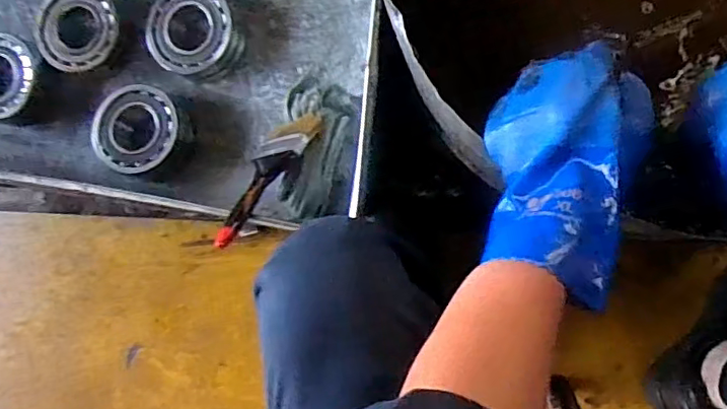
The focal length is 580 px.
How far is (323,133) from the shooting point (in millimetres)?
686

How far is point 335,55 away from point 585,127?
15.51 inches

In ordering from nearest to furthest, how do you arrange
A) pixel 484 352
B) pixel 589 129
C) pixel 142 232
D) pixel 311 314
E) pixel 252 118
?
pixel 484 352 → pixel 311 314 → pixel 589 129 → pixel 252 118 → pixel 142 232

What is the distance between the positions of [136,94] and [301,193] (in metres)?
0.255

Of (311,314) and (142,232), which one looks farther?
(142,232)

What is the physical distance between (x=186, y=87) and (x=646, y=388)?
2.343ft

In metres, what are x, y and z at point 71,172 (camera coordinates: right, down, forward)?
(-0.391, -0.043, 0.769)

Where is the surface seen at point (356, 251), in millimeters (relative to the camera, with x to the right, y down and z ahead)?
(-5, 30, 366)

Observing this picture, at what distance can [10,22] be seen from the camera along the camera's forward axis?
2.550 feet

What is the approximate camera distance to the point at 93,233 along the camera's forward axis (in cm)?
88.4

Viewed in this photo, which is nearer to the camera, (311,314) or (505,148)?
(311,314)

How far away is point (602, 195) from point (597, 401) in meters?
0.513

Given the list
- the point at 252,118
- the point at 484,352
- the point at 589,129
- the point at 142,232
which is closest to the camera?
the point at 484,352

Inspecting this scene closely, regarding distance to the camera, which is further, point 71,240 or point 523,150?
point 71,240

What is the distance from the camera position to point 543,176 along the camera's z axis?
39.1cm

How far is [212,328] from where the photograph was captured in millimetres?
845

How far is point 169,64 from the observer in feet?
2.383

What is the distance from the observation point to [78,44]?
742 millimetres

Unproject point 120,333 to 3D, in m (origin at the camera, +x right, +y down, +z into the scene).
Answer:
(-0.373, 0.197, 0.879)

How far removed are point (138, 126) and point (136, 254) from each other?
0.753ft

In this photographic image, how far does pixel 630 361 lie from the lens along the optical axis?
29.68 inches

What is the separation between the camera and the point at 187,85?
2.479ft

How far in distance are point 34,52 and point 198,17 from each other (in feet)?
0.748
